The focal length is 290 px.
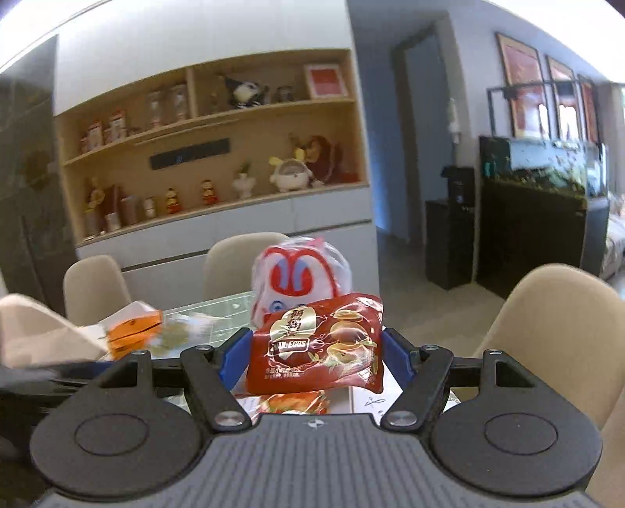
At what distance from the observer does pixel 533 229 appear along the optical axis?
61.06 inches

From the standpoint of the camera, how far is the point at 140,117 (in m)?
1.30

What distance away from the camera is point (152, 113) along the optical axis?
1.28 metres

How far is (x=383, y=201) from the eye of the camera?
3.03m

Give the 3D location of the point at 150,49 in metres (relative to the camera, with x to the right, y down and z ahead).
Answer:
(-0.840, -1.085, 0.995)

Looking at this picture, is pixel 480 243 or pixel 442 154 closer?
pixel 480 243

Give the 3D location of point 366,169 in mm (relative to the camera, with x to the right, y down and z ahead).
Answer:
(264, -488, 1446)

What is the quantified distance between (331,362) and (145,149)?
1767mm

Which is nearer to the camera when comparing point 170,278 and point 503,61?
point 170,278

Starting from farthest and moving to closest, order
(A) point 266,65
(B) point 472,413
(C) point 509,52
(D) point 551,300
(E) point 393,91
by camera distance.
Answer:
(E) point 393,91
(C) point 509,52
(A) point 266,65
(D) point 551,300
(B) point 472,413

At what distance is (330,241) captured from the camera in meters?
1.54

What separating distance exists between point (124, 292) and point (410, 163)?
2854mm

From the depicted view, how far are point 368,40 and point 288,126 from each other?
1855mm

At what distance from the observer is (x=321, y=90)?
1.35 meters

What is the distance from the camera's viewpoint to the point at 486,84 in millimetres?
1726

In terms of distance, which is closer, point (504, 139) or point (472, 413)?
point (472, 413)

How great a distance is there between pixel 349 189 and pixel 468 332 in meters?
1.22

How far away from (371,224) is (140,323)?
4.139 feet

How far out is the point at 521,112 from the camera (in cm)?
181.0

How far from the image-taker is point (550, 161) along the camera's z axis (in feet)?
4.62

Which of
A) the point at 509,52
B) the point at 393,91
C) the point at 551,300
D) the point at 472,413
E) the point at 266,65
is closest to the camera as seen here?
the point at 472,413

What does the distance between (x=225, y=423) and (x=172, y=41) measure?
1.66 metres

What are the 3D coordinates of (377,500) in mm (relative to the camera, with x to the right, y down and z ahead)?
(10, 37, 34)
